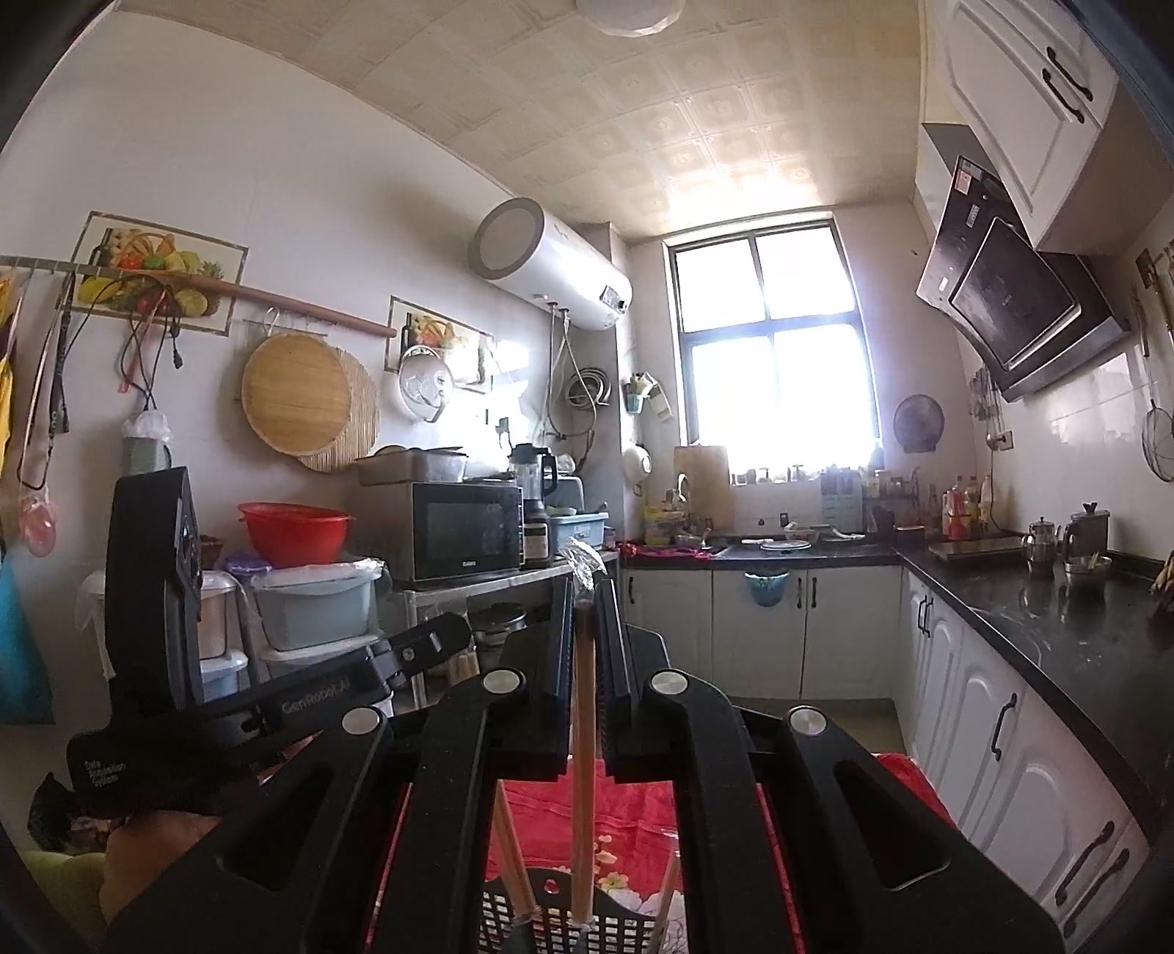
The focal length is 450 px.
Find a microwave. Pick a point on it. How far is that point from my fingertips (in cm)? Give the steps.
Where the fingertips would meet: pixel (586, 607), depth ≈ 12.9 cm
Microwave: pixel (430, 531), depth ≈ 111.3 cm
Forward = object depth - fingertip depth = 111.3 - 12.9 = 98.4 cm
Right of the fingertips ≈ -39.5 cm
Down from the fingertips ≈ 8.9 cm
Distance = √(forward² + right² + down²) = √(98.4² + (-39.5)² + 8.9²) = 106.4 cm
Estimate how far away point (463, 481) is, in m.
1.247
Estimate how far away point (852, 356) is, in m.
2.081
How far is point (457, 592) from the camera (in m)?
1.145
